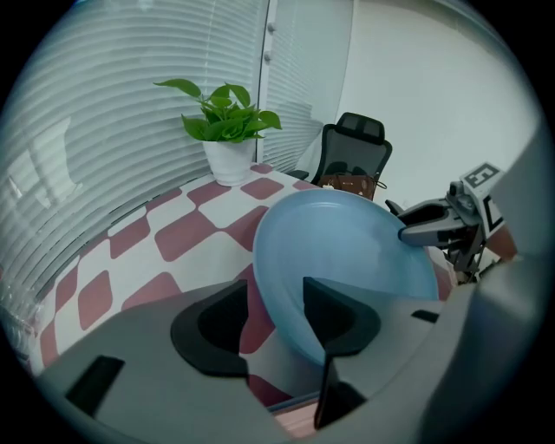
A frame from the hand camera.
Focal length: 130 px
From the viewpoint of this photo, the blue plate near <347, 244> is 0.171 m away.
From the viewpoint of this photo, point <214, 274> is 0.134 m away.
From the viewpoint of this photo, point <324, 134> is 0.834 m away.
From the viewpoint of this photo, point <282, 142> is 0.562 m away.
